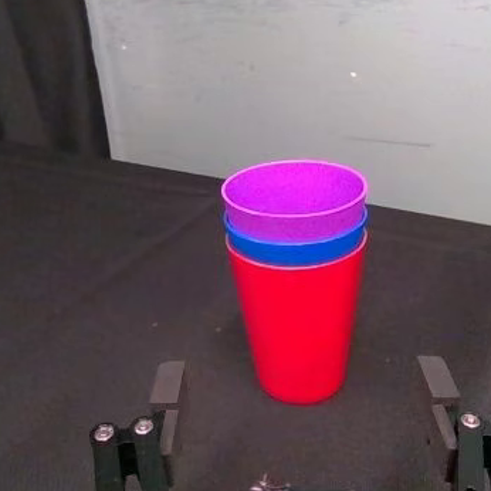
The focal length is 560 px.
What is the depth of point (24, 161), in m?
0.62
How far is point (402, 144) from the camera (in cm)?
74.1
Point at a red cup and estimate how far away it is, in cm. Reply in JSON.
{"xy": [301, 317], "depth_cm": 23.8}
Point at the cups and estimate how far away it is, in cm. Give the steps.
Position in the image: (301, 396)
Opposite edges: (293, 160), (303, 404)
Apparent span = sqrt((303 - 293)^2 + (404 - 160)^2) = 244 px
Actual span: about 11.6 cm
Depth = focal length * actual span / apparent span = 560 * 11.6 / 244 = 26.6 cm
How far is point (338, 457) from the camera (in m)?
0.24
